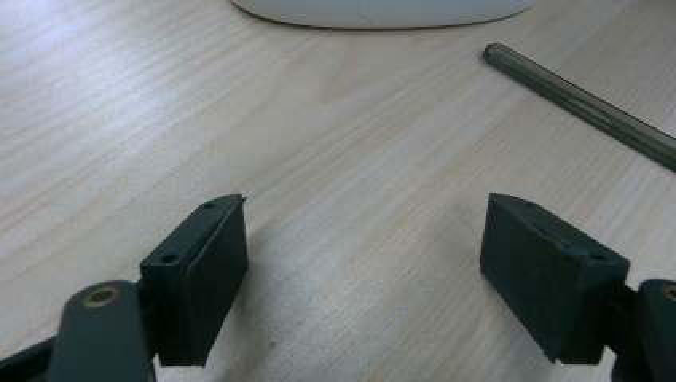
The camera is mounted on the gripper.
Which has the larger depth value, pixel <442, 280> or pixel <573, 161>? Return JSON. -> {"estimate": "pixel <573, 161>"}
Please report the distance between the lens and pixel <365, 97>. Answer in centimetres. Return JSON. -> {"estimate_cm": 14.0}
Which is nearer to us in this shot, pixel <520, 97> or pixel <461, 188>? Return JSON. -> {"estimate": "pixel <461, 188>"}
